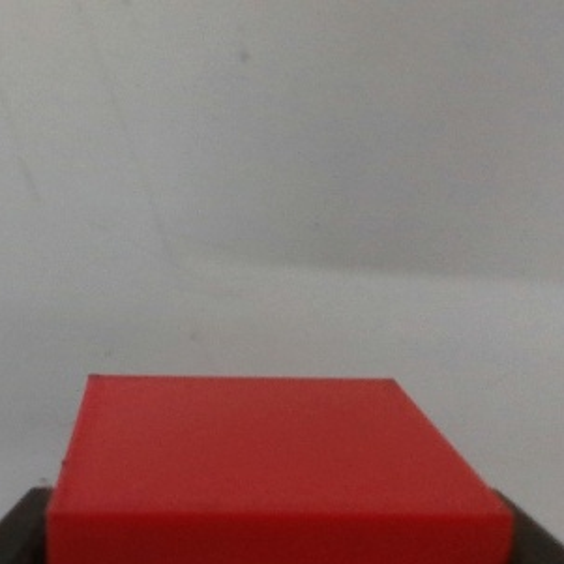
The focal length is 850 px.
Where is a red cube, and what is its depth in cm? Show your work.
Location: (280, 531)
Edge pixels: (47, 525), (510, 525)
Apparent span = 510 - 47 = 463 px
Real span ~ 5.5 cm
Depth = focal length * real span / apparent span = 850 * 5.5 / 463 = 10.1 cm
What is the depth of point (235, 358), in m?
0.209
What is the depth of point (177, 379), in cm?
15.4
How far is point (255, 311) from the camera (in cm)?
20.6
